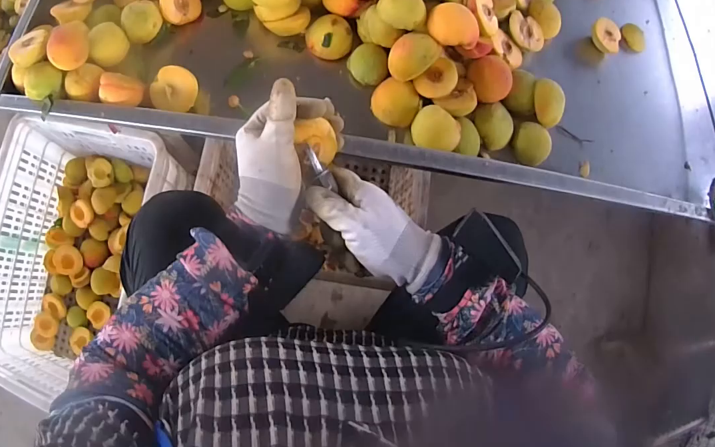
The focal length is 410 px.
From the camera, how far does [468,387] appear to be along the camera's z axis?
11.47 inches

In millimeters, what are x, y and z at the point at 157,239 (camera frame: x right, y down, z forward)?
(-224, 22, 427)

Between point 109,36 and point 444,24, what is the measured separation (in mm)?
433

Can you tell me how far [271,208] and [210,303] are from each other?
0.098 metres

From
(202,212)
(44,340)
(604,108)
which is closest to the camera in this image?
(202,212)

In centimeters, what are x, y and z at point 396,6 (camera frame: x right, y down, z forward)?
(5.6, -25.0, 43.6)

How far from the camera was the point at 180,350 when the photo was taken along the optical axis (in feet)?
1.057

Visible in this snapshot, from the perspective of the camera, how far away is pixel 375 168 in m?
0.899

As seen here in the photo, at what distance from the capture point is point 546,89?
0.495 meters

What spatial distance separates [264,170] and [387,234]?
11.7 centimetres

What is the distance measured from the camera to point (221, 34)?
508 millimetres

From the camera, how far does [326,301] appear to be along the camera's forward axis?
850mm

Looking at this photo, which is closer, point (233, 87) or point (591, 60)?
point (233, 87)

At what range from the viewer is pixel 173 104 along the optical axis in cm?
45.2

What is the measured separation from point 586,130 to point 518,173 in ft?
0.636

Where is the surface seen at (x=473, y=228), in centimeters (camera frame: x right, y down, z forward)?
(10.1, 0.6, 34.5)

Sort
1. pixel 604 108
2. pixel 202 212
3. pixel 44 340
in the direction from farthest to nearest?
pixel 44 340
pixel 604 108
pixel 202 212

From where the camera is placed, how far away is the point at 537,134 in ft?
1.678

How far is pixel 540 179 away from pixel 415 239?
0.744 ft

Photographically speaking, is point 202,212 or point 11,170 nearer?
point 202,212

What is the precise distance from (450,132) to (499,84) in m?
0.103

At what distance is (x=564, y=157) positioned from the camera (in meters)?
0.538
